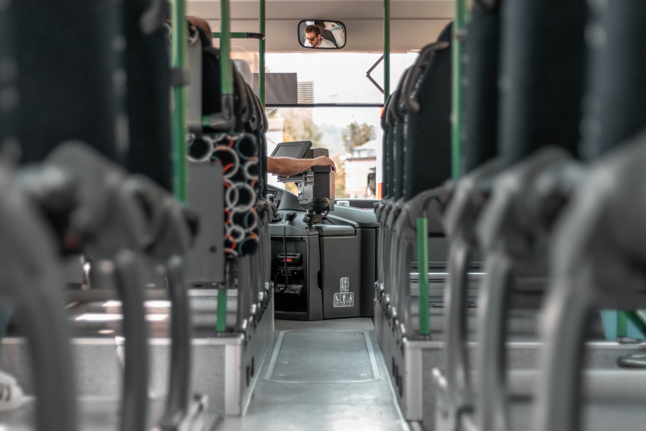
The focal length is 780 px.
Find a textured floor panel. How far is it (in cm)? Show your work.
Pixel: (322, 356)
Opposite edges: (272, 358), (374, 356)
Apparent span = sqrt((374 - 272)^2 + (358 - 356)^2) = 102 px
Actual span ≈ 45.3 cm
Distance = focal length * actual span / apparent span = 780 * 45.3 / 102 = 346.4 cm
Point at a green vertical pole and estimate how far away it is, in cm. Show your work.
Pixel: (424, 273)
Opposite edges: (422, 217), (425, 334)
Apparent span = sqrt((425 - 422)^2 + (334 - 217)^2) = 117 px
Actual span ≈ 40.8 cm
Distance = focal length * actual span / apparent span = 780 * 40.8 / 117 = 272.0 cm
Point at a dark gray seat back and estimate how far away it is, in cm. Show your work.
Pixel: (428, 121)
Opposite edges: (418, 193), (449, 24)
Apparent span = sqrt((449 - 418)^2 + (193 - 24)^2) = 172 px
Actual span ≈ 62.5 cm
Distance = focal length * actual span / apparent span = 780 * 62.5 / 172 = 283.4 cm
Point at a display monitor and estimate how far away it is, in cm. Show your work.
Pixel: (292, 149)
Opposite edges: (271, 153), (311, 146)
Apparent span = sqrt((311 - 271)^2 + (153 - 146)^2) = 41 px
Actual span ≈ 24.8 cm
Distance = focal length * actual span / apparent span = 780 * 24.8 / 41 = 471.8 cm
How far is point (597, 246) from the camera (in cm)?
145.3
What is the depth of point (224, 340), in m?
2.687
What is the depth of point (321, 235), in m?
4.318
